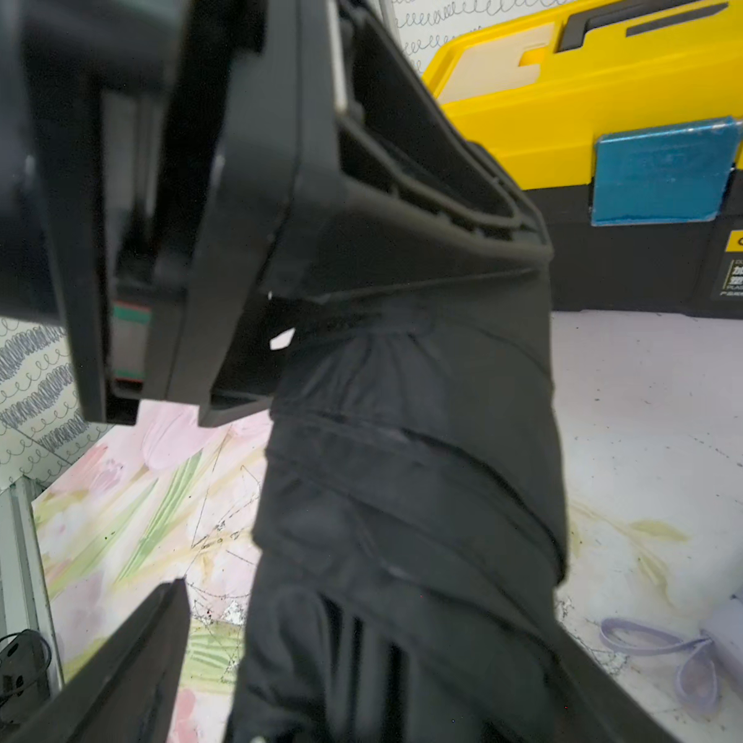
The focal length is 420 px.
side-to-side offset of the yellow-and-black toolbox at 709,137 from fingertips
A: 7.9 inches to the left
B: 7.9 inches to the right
B

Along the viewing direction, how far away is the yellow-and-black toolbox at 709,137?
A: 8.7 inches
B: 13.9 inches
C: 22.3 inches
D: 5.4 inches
A

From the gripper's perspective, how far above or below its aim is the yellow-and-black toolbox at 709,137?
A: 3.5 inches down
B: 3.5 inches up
B

